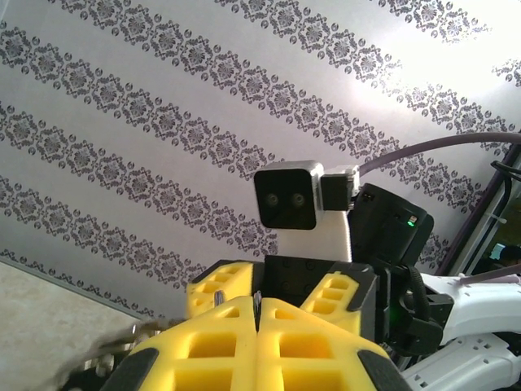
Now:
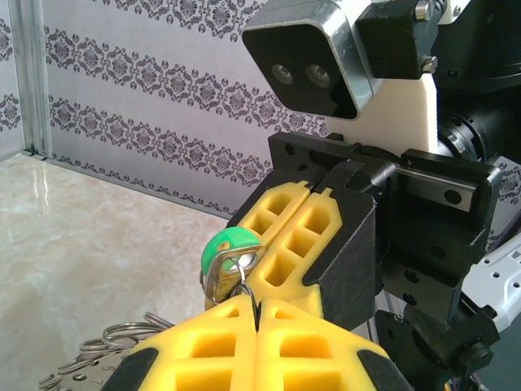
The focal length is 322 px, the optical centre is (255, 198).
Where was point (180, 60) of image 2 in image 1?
[118, 151]
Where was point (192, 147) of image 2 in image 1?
[111, 236]
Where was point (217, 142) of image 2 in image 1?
[139, 234]
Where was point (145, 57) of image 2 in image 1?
[82, 141]
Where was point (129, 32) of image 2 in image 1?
[72, 117]
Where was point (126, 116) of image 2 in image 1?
[44, 193]
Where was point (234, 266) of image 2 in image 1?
hidden
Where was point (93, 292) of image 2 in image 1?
out of view
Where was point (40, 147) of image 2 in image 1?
out of view
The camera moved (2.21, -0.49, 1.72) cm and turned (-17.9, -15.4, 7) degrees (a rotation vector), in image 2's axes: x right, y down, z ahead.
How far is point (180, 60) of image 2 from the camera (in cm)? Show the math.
In image 1: (118, 151)
Lens distortion: small
Without the rotation = (118, 151) rotated by (17.9, 15.4, -7) degrees = (194, 61)
Parallax in x = 194 - 180 = 14 px
Pixels from centre = 194 - 255 = -61 px
Depth = (focal length * move right - pixels from centre * move ahead) / parallax = (322 * 2.21 - (-61) * 1.72) / 14 = (711.62 - (-104.92)) / 14 = 816.54 / 14 = 58.3 cm
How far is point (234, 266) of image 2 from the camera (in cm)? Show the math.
In image 1: hidden, so can't triangulate
Depth: about 11.1 cm
